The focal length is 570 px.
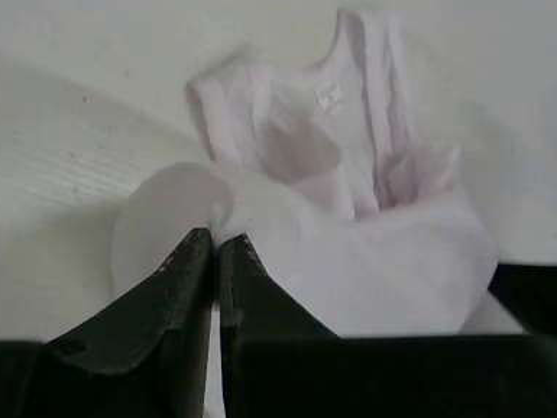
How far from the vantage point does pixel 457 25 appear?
0.485 metres

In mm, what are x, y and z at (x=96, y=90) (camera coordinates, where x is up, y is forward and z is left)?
(60, 274, 92)

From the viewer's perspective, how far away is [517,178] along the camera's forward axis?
20.08 inches

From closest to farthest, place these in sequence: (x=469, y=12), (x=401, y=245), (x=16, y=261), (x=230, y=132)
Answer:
(x=16, y=261) < (x=230, y=132) < (x=401, y=245) < (x=469, y=12)

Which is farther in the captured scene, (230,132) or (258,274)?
(230,132)

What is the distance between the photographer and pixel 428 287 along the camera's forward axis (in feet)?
1.180

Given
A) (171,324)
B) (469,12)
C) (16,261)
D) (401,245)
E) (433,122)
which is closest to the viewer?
(171,324)

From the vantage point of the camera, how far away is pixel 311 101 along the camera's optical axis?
0.366m

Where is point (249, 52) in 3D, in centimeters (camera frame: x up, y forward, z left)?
(9.5, 33.9, 1.8)

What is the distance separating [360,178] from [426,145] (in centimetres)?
7.9

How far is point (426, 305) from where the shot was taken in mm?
354

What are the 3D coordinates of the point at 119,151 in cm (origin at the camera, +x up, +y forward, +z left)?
(2.9, 27.9, 8.1)

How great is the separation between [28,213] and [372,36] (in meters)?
0.277

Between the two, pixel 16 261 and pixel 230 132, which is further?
pixel 230 132

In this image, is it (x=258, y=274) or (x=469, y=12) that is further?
(x=469, y=12)

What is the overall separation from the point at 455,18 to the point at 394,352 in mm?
503

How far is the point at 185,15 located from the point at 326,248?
6.02 inches

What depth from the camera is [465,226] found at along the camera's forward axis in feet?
1.245

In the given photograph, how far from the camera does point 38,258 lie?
24.9 centimetres

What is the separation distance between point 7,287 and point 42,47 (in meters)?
0.114

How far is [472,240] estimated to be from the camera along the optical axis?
0.386 meters

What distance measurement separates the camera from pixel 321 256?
0.309 meters

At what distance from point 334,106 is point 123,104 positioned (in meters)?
0.153
